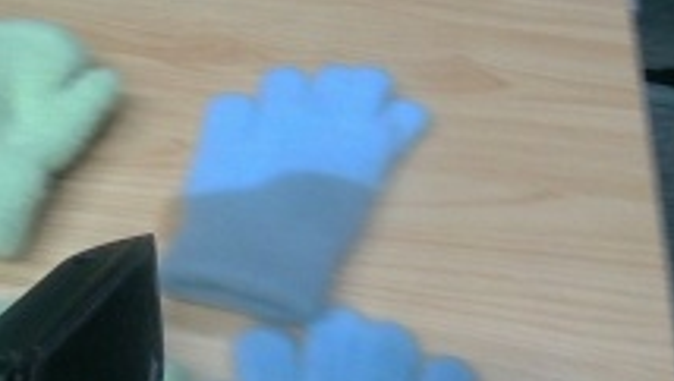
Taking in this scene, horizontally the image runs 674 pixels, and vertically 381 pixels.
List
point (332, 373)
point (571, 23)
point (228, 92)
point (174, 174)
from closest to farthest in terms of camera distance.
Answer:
point (332, 373) < point (174, 174) < point (228, 92) < point (571, 23)

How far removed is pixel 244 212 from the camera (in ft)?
0.80

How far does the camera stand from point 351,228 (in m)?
0.24

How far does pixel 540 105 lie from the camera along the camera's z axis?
30.1cm

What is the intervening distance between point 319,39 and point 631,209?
15.9cm

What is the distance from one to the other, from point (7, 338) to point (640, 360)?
20.7 cm

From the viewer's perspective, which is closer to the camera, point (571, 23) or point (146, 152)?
point (146, 152)

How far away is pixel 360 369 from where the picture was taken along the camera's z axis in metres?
0.21

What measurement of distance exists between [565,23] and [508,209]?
0.13 metres

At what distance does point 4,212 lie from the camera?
236 millimetres

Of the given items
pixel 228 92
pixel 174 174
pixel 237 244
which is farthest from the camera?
pixel 228 92

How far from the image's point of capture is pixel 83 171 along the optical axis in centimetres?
27.3

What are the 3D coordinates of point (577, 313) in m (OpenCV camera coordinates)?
(0.083, 0.043, 0.232)

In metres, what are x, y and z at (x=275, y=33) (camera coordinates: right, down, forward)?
(-0.029, -0.074, 0.332)

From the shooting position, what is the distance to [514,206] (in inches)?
10.35

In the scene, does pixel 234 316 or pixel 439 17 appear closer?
pixel 234 316

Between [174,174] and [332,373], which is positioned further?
[174,174]

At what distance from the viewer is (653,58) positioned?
1.27 meters

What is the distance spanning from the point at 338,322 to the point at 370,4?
18.7 cm

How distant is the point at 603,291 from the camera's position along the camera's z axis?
0.24m

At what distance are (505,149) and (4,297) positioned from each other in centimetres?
19.7

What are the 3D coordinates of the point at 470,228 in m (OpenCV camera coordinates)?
(0.050, 0.014, 0.255)

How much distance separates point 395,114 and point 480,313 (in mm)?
93
